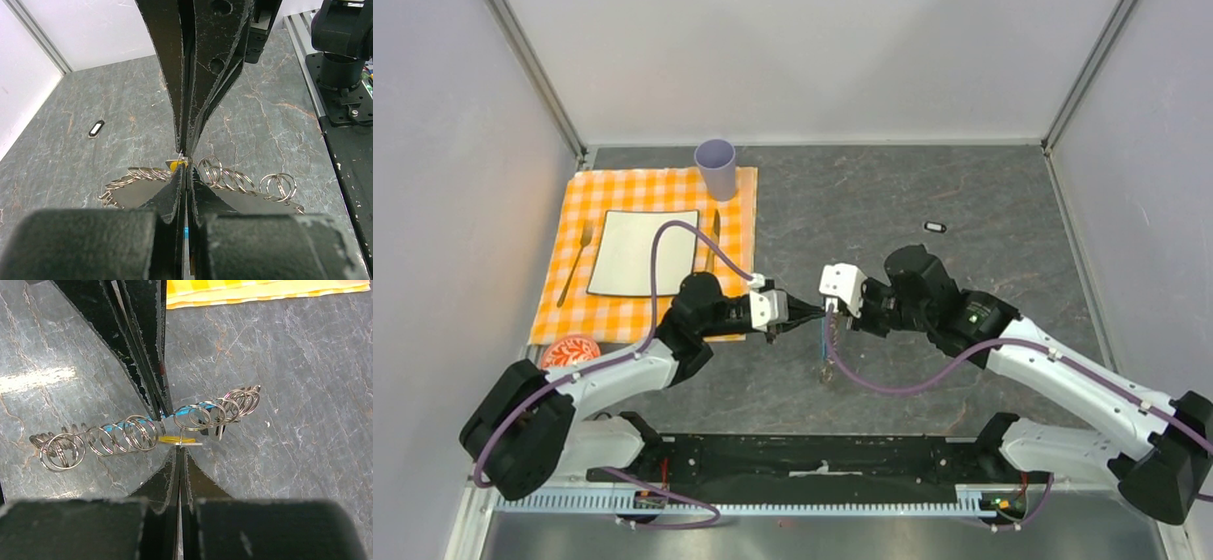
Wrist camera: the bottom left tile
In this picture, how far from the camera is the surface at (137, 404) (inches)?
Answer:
Roughly 12.7 inches from the viewpoint.
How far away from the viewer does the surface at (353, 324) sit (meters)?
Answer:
0.449 meters or so.
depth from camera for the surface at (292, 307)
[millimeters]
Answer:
The depth is 410 millimeters.
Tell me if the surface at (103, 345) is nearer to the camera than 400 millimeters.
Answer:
Yes
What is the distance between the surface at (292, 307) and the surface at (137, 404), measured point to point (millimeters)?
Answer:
Roughly 298 millimeters in a straight line.
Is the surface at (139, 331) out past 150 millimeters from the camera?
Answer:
No
